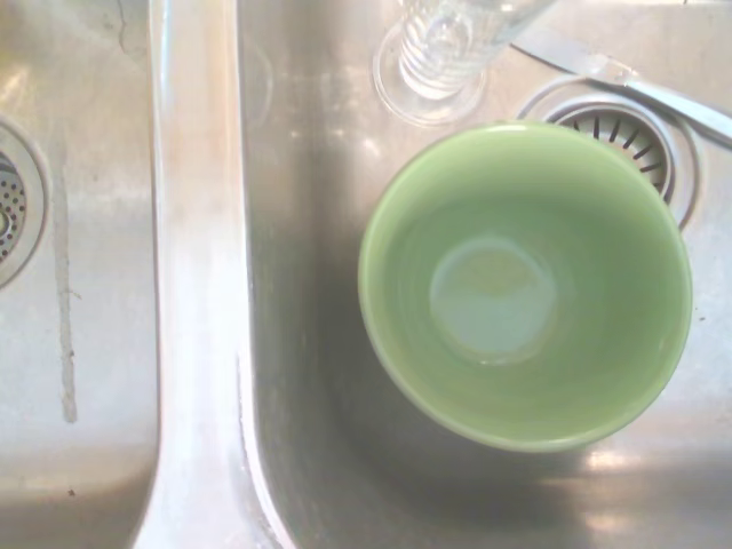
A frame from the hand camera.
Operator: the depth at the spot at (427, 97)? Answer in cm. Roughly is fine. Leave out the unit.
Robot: 42
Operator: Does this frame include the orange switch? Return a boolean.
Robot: false
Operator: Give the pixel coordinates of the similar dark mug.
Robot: similar dark mug not found
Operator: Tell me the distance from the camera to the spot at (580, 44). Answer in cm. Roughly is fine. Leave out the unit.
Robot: 42
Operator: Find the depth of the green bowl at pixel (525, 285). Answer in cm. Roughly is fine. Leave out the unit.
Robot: 41
